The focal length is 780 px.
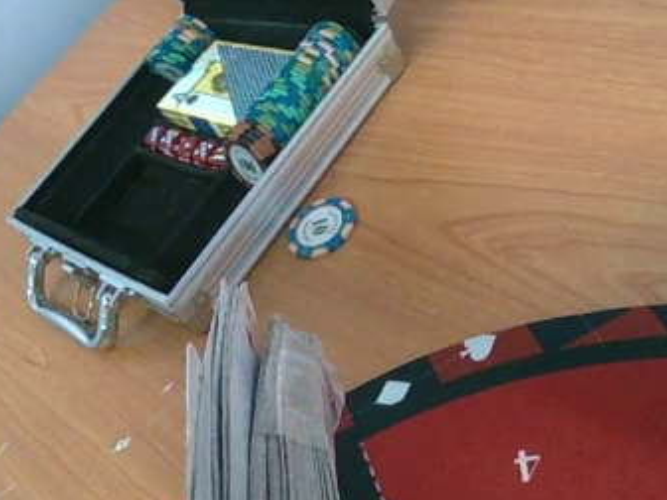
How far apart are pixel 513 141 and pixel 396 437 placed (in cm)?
16.6

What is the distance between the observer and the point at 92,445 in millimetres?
403

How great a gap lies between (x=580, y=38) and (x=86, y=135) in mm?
331

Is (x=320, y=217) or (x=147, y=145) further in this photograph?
(x=147, y=145)

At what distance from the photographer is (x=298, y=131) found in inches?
16.98

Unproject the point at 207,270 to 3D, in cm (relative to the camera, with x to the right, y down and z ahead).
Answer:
(-6.6, 1.1, 40.6)

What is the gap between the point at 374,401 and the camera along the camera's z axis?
33.7 centimetres

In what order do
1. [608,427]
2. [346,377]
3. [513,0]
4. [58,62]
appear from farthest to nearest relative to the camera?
[58,62] > [513,0] > [346,377] > [608,427]

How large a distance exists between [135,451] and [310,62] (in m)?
0.235

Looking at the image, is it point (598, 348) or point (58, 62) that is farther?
point (58, 62)

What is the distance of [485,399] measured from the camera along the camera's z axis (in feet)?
1.027

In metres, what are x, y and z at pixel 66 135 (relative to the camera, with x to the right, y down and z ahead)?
(-0.221, -0.094, 0.641)

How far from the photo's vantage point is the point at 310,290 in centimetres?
40.0

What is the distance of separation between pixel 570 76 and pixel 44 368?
1.121 feet

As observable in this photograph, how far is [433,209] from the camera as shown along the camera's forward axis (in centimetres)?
39.6

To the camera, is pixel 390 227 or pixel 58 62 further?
pixel 58 62

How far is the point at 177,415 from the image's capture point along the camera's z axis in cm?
38.8

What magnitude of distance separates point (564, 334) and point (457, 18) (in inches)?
9.54

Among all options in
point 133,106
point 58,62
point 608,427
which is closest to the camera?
point 608,427

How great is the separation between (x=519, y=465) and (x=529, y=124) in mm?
185

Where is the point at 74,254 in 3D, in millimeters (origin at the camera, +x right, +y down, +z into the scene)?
(-156, 3, 462)

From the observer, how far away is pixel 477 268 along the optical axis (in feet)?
1.181

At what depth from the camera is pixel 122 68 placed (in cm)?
66.7
